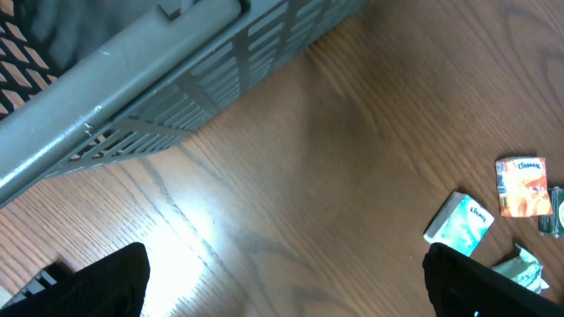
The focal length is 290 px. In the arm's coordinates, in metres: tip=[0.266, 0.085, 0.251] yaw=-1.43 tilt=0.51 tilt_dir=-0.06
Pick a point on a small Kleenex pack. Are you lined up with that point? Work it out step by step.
Small Kleenex pack: pixel (463, 220)
Spot straight below the gripper: (259, 195)
Offset right in the picture ≈ 0.247 m
Offset up in the picture ≈ -0.028 m
Picture right, in the arm's axes = (cos(yaw), sin(yaw)) = (cos(-1.43), sin(-1.43)) = (0.140, -0.990)
Picture up, in the arm's axes = (-sin(yaw), cos(yaw)) = (0.990, 0.140)
Move = offset right × picture right + offset up × picture up = 0.247 × (0.140, -0.990) + (-0.028) × (0.990, 0.140) = (0.007, -0.248) m
Goal = tip + move = (0.266, 0.085) + (0.007, -0.248) = (0.273, -0.163) m
Length of the move = √(0.007² + (-0.248)²) = 0.248 m
Lined up (within 0.02 m)? 0.248 ≥ 0.02, so no
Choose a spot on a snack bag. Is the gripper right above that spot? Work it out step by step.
Snack bag: pixel (522, 171)
Spot straight below the gripper: (259, 195)
Offset right in the picture ≈ 0.324 m
Offset up in the picture ≈ 0.034 m
Picture right, in the arm's axes = (cos(yaw), sin(yaw)) = (cos(-1.43), sin(-1.43)) = (0.140, -0.990)
Picture up, in the arm's axes = (-sin(yaw), cos(yaw)) = (0.990, 0.140)
Move = offset right × picture right + offset up × picture up = 0.324 × (0.140, -0.990) + 0.034 × (0.990, 0.140) = (0.079, -0.316) m
Goal = tip + move = (0.266, 0.085) + (0.079, -0.316) = (0.345, -0.231) m
Length of the move = √(0.079² + (-0.316)²) = 0.326 m
Lined up (within 0.02 m)? 0.326 ≥ 0.02, so no
